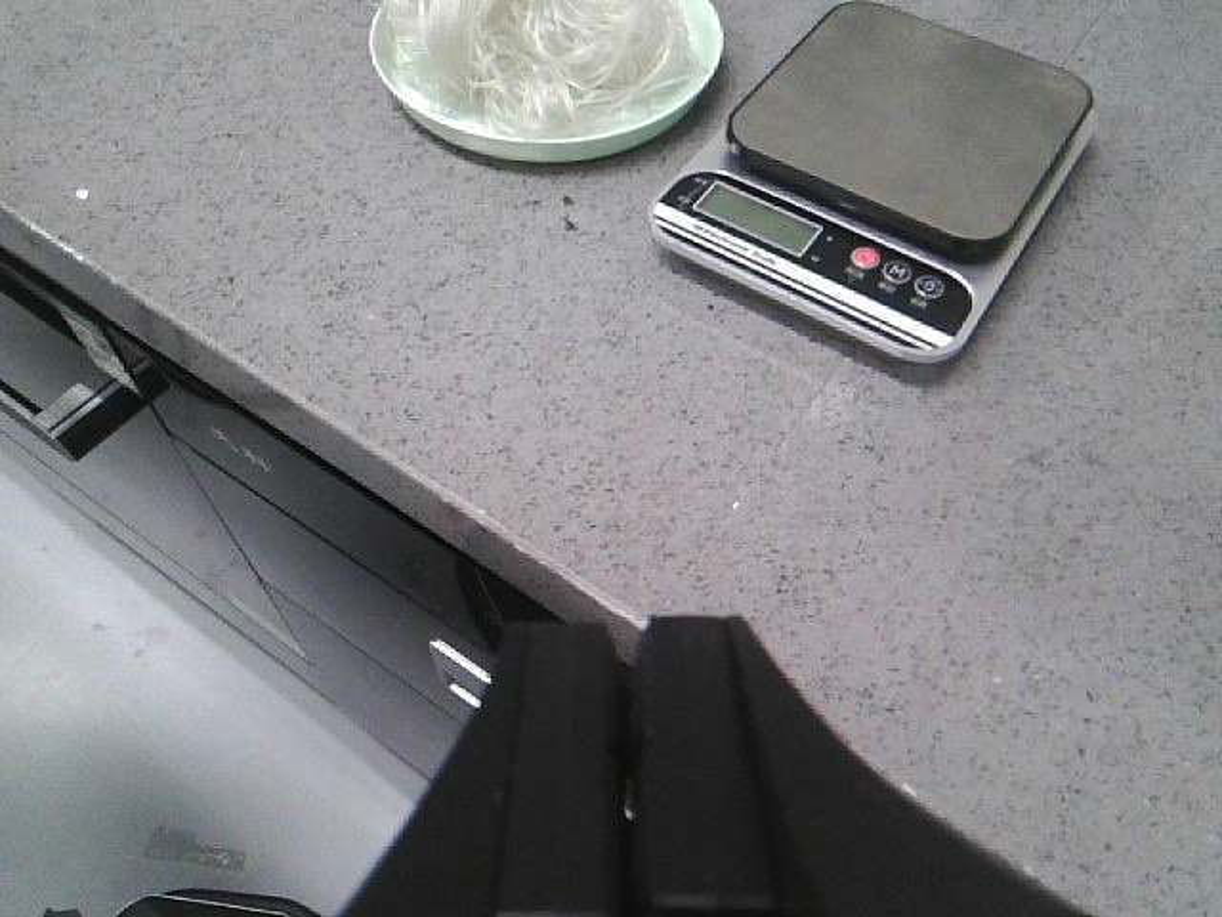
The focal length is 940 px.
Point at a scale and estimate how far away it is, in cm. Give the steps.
Location: (875, 186)
Edges: (751, 91), (1020, 249)
Size in the image = sqrt((1020 - 751)^2 + (249 - 91)^2) = 312 px
Actual size ≈ 14.1 cm
Depth = focal length * actual size / size in the image = 940 * 14.1 / 312 = 42.5 cm
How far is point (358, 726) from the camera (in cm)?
107.0
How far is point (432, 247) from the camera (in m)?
0.432
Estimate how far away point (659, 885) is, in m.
0.074
